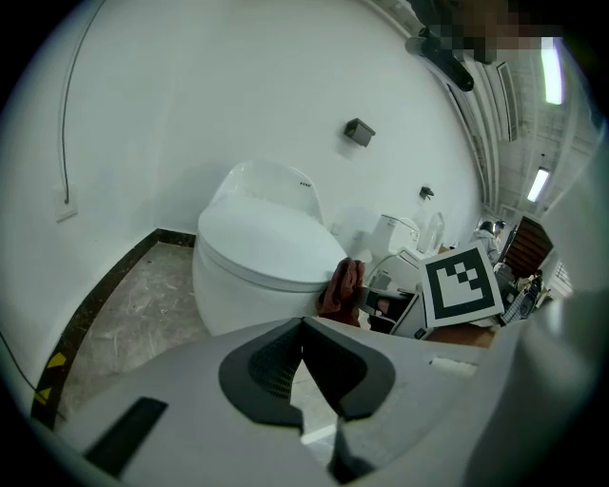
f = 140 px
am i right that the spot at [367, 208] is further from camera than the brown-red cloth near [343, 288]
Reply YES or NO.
YES
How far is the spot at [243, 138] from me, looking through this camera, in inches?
25.8 inches
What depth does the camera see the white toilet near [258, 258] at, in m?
0.190 metres
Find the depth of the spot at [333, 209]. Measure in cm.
103.0 centimetres
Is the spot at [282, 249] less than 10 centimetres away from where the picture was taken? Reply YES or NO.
NO
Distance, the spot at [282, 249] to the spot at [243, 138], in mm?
790 millimetres
